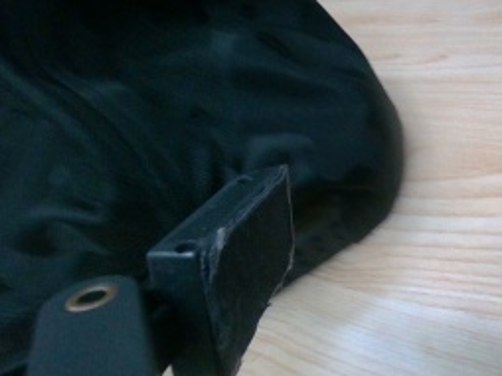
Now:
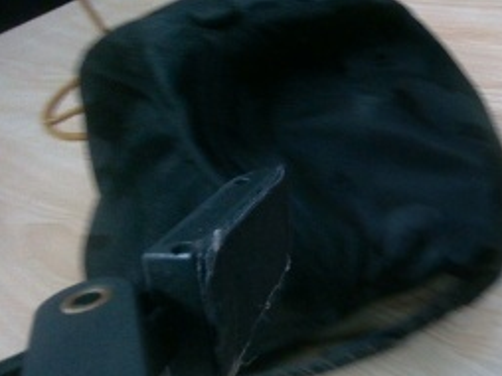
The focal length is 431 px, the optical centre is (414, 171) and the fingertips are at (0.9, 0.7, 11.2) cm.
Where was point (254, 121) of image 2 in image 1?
[91, 52]
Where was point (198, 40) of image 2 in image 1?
out of view
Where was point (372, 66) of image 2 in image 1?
[238, 16]
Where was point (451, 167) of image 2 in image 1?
[327, 102]
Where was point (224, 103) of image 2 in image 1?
[48, 28]
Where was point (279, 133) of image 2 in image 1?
[125, 69]
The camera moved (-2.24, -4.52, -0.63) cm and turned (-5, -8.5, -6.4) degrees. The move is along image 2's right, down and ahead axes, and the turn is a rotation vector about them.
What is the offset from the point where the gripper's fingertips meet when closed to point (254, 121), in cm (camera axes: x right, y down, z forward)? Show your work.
Match in image 1: (91, 52)
Lens distortion: small
With the camera's turn undone = (91, 52) rotated by (5, 8.5, 6.4) degrees = (189, -7)
Parallax in y = -7 − 121 = -128 px
Pixels from centre = -7 − 171 = -178 px
Depth = (focal length × move down − pixels from centre × move ahead) / parallax = (431 × (-4.52) − (-178) × (-0.63)) / (-128) = (-1948.12 − 112.14) / (-128) = -2060.26 / (-128) = 16.1 cm
Right of the camera = (x − centre x) × depth / focal length = (254 − 414) × 16.1 / 431 = -6.0 cm
Down from the camera = (y − centre y) × depth / focal length = (121 − 171) × 16.1 / 431 = -1.9 cm
Offset = (right, down, depth) − fingertips = (-6.0, -1.9, 16.1) − (0.9, 0.7, 11.2) = (-6.9, -2.6, 4.9) cm
Between the fingers? no
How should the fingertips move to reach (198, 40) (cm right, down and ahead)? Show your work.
Match in image 1: out of view, so can't triangulate
Estimated depth ≈ 14.5 cm
Right of the camera = (x − centre x) × depth / focal length = (198 − 414) × 14.5 / 431 = -7.3 cm
Down from the camera = (y − centre y) × depth / focal length = (40 − 171) × 14.5 / 431 = -4.4 cm
Offset = (right, down, depth) − fingertips = (-7.3, -4.4, 14.5) − (0.9, 0.7, 11.2) = (-8.2, -5.1, 3.3) cm
Between the fingers? no
